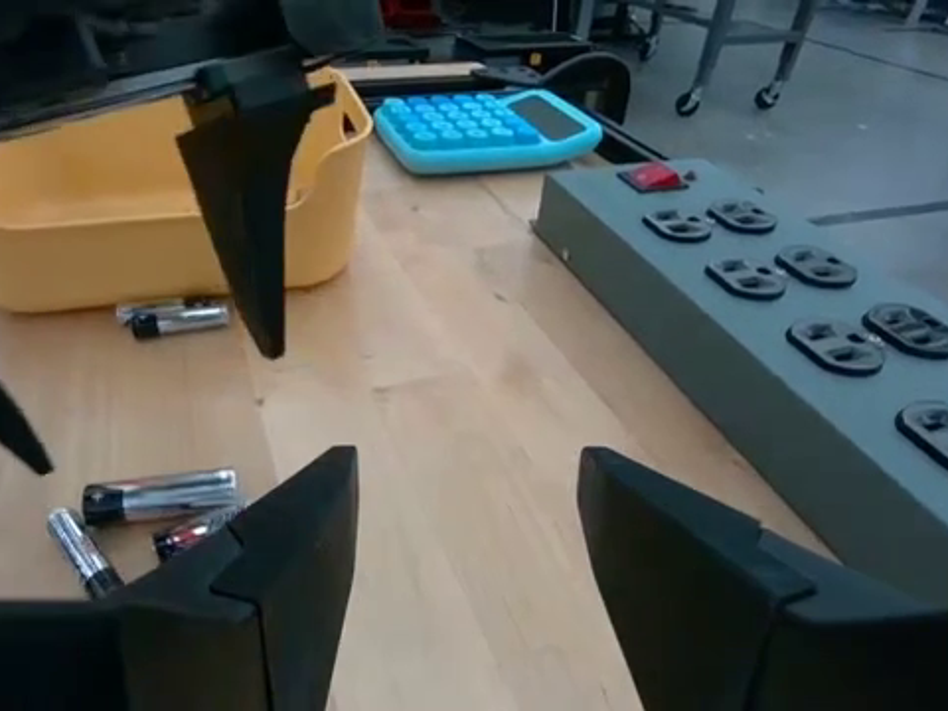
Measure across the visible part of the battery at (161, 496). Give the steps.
Physical span ≈ 4.9 cm
Endpoints: (82, 507), (236, 487)
Apparent span = √((236 - 82)² + (507 - 487)²) = 155 px
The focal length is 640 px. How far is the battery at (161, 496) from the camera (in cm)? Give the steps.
Distance from the camera = focal length × physical span / apparent span = 640 × 4.9 / 155 = 20.2 cm
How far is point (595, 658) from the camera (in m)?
0.184
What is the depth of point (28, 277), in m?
0.277
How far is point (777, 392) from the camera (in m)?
0.227
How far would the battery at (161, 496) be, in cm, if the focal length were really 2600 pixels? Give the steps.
Distance from the camera = focal length × physical span / apparent span = 2600 × 4.9 / 155 = 82.2 cm
